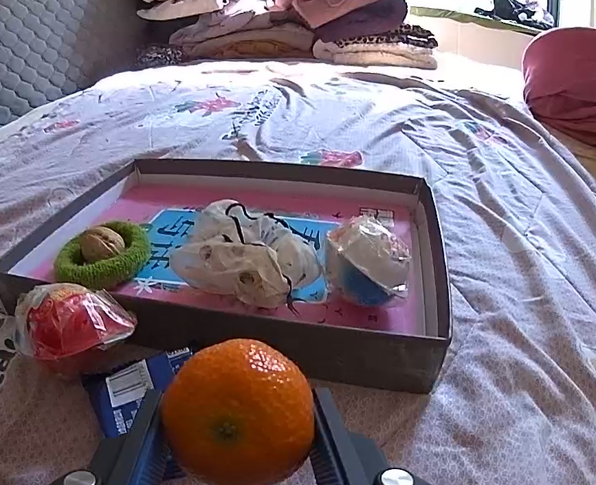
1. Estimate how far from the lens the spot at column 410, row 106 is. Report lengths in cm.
67.5cm
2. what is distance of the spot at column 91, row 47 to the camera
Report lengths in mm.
1088mm
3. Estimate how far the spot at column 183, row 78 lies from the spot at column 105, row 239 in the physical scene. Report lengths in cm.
71.6cm
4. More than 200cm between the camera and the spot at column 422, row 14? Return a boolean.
true
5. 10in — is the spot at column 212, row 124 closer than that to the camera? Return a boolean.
false
